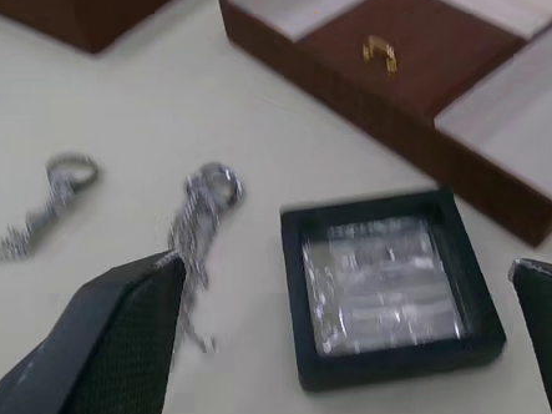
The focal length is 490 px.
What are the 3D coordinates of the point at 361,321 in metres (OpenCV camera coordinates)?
(0.031, 0.041, 0.172)

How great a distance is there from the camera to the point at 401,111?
21.1cm

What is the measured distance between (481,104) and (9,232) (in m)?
0.225

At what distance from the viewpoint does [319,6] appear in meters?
0.298

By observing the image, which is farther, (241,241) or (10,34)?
(10,34)

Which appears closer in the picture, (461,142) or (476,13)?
(461,142)

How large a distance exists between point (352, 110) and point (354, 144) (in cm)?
1.7

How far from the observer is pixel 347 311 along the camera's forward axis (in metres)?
0.175

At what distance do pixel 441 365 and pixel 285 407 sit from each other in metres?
0.055

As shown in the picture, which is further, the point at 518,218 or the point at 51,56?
the point at 51,56

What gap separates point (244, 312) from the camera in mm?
189

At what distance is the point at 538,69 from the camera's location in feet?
0.801

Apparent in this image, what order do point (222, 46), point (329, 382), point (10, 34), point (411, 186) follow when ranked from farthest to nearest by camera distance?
point (10, 34) → point (222, 46) → point (411, 186) → point (329, 382)

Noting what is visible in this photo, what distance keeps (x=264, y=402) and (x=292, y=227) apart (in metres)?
0.065

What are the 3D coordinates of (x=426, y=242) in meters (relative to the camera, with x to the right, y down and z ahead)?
(0.060, 0.014, 0.188)

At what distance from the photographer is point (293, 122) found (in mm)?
252

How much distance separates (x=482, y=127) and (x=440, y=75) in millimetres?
35

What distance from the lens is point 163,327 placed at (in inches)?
3.53

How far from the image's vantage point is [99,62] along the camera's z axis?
30.1 centimetres

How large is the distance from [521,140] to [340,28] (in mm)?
105

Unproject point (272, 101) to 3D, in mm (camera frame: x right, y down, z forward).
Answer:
(-2, -56, 264)

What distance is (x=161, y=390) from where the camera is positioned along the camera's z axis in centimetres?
8.7

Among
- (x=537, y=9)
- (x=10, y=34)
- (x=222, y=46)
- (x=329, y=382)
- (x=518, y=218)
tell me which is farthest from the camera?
(x=10, y=34)
